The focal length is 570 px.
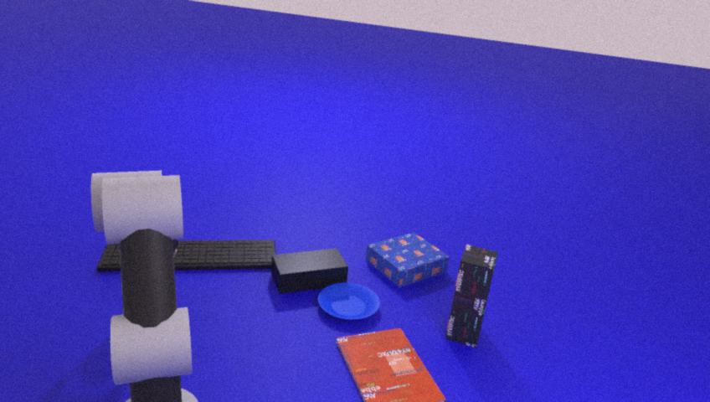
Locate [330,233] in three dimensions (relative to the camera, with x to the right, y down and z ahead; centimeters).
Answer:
(-7.2, 9.4, 166.8)

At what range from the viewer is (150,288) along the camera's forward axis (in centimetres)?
87.4

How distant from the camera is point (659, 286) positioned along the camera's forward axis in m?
1.560

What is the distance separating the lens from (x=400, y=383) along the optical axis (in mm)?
1117

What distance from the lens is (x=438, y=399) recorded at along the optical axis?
108.9 centimetres

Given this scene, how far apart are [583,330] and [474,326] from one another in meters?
0.306

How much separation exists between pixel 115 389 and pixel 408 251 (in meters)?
0.771

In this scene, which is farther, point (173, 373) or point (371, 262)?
point (371, 262)

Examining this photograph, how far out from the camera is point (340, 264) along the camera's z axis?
55.55 inches

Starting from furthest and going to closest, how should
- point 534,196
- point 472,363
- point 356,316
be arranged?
point 534,196 → point 356,316 → point 472,363

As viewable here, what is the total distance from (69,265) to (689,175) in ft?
7.676

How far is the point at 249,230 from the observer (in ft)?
5.380

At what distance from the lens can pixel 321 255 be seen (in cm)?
143.9

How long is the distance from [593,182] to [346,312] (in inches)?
53.19

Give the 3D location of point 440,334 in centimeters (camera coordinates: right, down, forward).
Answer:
(19.3, 30.1, 128.6)

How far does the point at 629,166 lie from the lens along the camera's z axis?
243.0 cm
